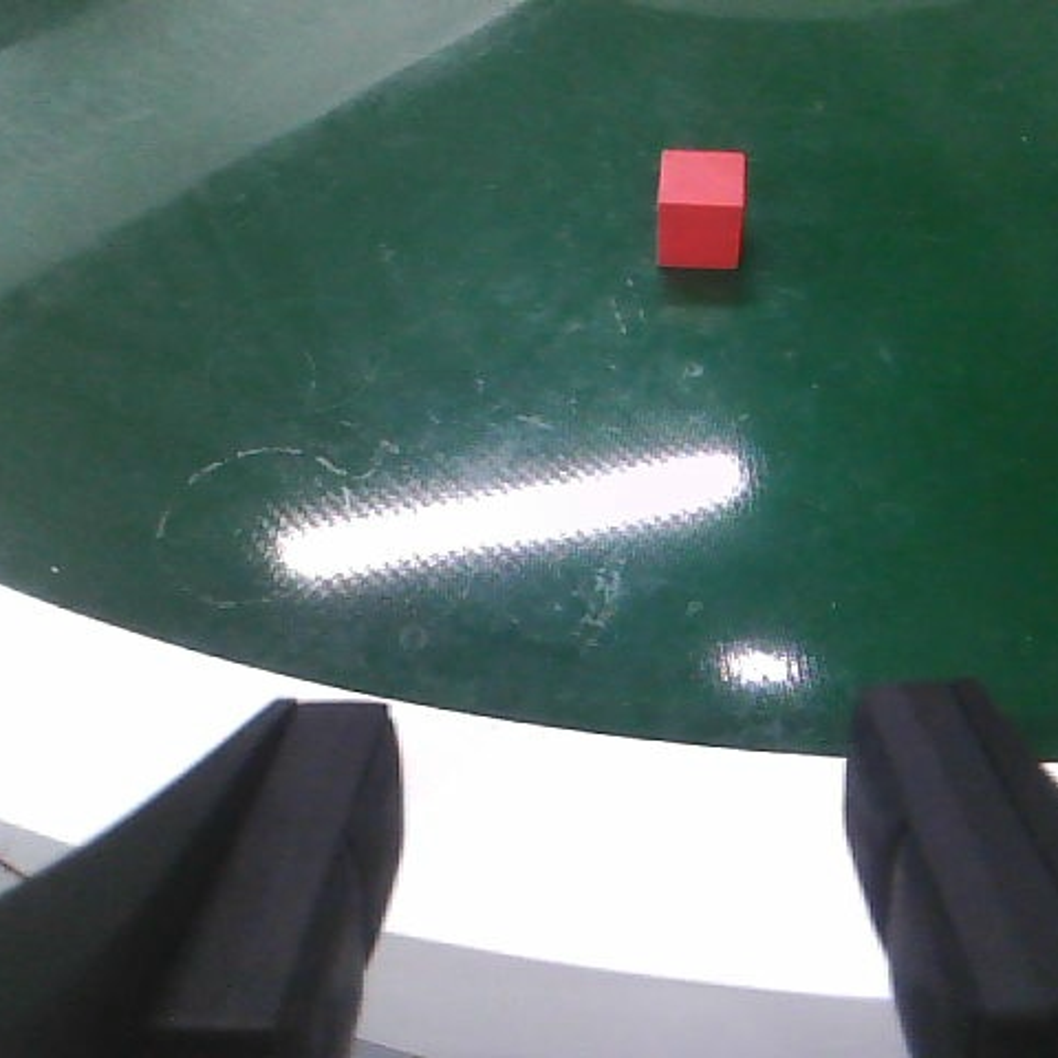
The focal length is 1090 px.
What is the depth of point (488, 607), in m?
0.373
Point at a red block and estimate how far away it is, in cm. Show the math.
Position in the image: (702, 203)
Edges: (702, 150), (702, 267)
Span in the image = 267 - 150 = 117 px
True span: about 4.9 cm
Depth = focal length * true span / span in the image = 1090 * 4.9 / 117 = 45.6 cm
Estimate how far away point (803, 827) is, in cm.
27.7
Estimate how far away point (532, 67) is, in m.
0.569
